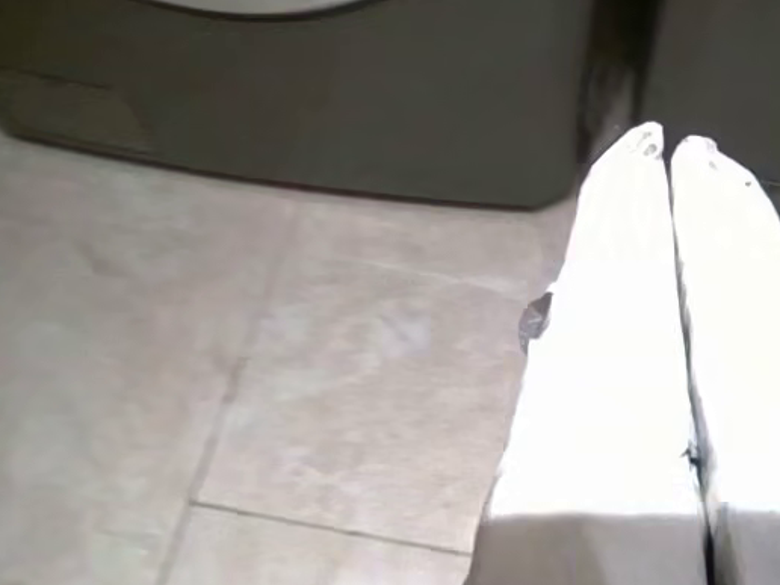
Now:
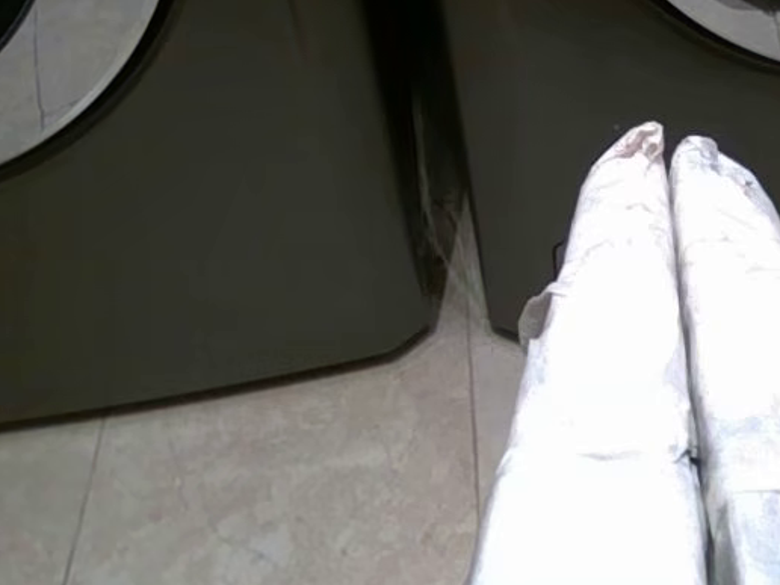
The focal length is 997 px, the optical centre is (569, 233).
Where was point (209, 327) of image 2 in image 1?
[407, 154]
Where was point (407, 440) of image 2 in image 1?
[530, 280]
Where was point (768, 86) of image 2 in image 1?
out of view
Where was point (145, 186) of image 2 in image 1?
[397, 51]
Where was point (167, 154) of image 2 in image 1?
[421, 35]
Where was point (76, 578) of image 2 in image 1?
[269, 310]
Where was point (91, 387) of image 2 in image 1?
[305, 171]
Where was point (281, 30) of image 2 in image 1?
out of view
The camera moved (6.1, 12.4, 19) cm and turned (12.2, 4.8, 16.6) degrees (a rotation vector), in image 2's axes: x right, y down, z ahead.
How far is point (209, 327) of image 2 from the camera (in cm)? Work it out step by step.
Match in image 1: (407, 154)
Lens distortion: small
Corrected for the turn = (407, 154) rotated by (-12.2, -4.8, -16.6) degrees = (333, 429)
Disparity in x = 333 − 209 = 124 px
Pixels from centre = 333 − 569 = -236 px
Depth = (focal length × move right − pixels from centre × move ahead) / disparity = (997 × 6.1 − (-236) × 19) / 124 = (6081.7 − (-4484)) / 124 = 10565.7 / 124 = 85.2 cm
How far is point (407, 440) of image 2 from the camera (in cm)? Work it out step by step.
Match in image 1: (530, 280)
Lens distortion: small
Corrected for the turn = (530, 280) rotated by (-12.2, -4.8, -16.6) degrees = (491, 518)
Disparity in x = 491 − 407 = 84 px
Pixels from centre = 491 − 569 = -78 px
Depth = (focal length × move right − pixels from centre × move ahead) / disparity = (997 × 6.1 − (-78) × 19) / 84 = (6081.7 − (-1482)) / 84 = 7563.7 / 84 = 90.0 cm
